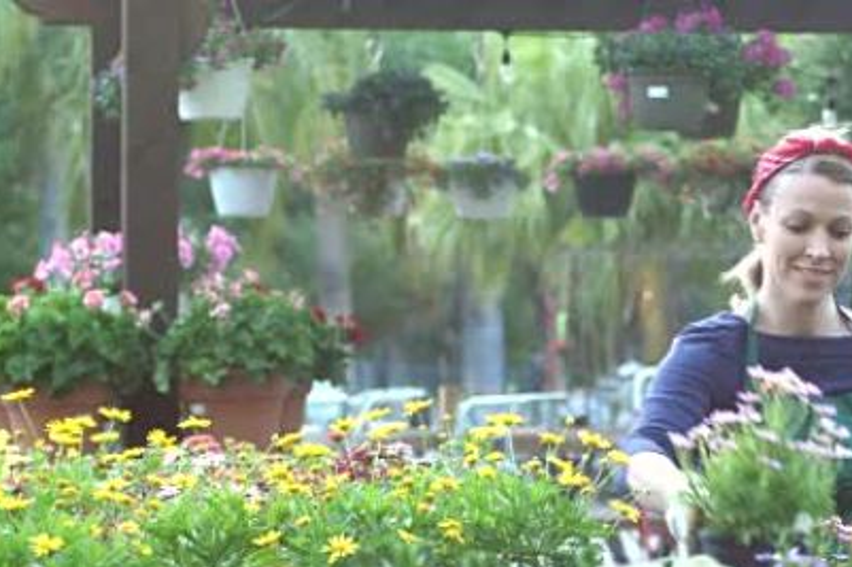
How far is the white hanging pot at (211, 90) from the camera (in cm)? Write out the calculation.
Edges: (179, 91), (250, 91)
True span ≈ 30.1 cm
Span in the image = 250 − 179 = 71 px
Focal length ≈ 2980 px
Distance from the camera = focal length × true span ÷ span in the image = 2980 × 30.1 ÷ 71 = 1263.4 cm
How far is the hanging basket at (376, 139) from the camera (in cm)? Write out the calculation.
Edges: (346, 136), (410, 136)
True span ≈ 33.1 cm
Span in the image = 410 − 346 = 64 px
Distance from the camera = focal length × true span ÷ span in the image = 2980 × 33.1 ÷ 64 = 1541.2 cm
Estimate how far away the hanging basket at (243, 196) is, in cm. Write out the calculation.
Edges: (208, 183), (277, 183)
True span ≈ 37.0 cm
Span in the image = 277 − 208 = 69 px
Distance from the camera = focal length × true span ÷ span in the image = 2980 × 37.0 ÷ 69 = 1598.0 cm
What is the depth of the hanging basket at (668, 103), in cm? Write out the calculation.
Edges: (626, 103), (710, 103)
True span ≈ 36.5 cm
Span in the image = 710 − 626 = 84 px
Distance from the camera = focal length × true span ÷ span in the image = 2980 × 36.5 ÷ 84 = 1294.9 cm
